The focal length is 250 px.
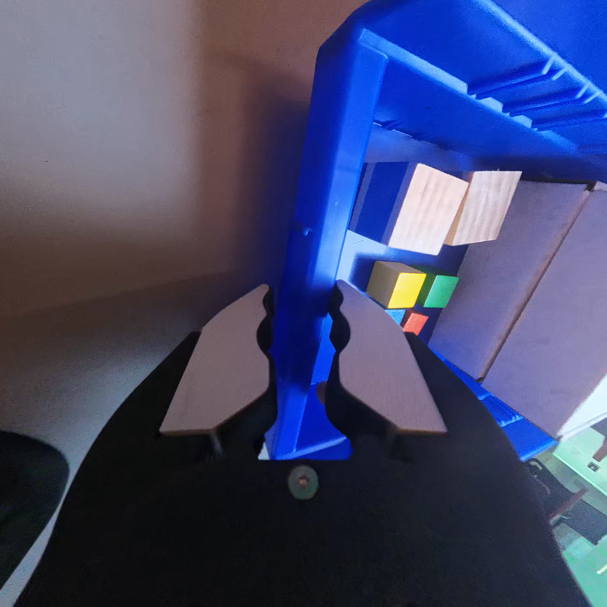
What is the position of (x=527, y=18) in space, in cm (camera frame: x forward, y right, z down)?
(6.4, 5.6, -7.2)

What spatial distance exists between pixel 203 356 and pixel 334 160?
8.2 centimetres

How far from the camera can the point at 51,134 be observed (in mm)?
95

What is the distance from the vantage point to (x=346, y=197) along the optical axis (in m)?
0.099

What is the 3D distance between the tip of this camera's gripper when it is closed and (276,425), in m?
0.080

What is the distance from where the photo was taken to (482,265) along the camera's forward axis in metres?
0.204

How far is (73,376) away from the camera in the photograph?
136 millimetres

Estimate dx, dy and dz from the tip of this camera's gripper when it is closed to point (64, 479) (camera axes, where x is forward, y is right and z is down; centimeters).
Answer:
(0.6, -14.0, 11.2)

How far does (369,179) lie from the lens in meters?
0.142

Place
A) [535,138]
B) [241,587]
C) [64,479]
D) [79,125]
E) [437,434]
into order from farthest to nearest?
1. [64,479]
2. [535,138]
3. [79,125]
4. [437,434]
5. [241,587]

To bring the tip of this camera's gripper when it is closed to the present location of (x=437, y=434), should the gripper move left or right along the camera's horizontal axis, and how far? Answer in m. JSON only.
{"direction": "right", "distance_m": 0.033}

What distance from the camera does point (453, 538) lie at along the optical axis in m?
0.043

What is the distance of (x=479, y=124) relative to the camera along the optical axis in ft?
0.395

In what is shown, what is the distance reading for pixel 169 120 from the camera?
0.107 m

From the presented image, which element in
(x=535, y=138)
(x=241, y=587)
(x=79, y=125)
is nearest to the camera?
(x=241, y=587)

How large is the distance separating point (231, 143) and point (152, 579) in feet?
0.465

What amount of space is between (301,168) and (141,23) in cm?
7.5

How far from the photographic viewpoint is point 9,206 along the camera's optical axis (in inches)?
3.90

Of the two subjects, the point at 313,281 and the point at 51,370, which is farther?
the point at 51,370

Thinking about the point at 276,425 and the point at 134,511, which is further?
the point at 276,425

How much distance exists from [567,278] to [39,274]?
29.1 cm

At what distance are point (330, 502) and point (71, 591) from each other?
0.041 meters

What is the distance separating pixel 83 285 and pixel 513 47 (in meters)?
0.183

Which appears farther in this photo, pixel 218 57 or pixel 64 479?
pixel 64 479

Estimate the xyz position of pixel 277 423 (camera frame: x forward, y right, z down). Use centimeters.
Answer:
(14.3, -1.5, 6.7)

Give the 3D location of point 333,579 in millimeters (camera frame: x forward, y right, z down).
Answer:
(39, 5, 42)

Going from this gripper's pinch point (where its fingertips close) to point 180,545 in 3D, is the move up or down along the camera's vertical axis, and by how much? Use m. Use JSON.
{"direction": "down", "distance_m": 0.048}
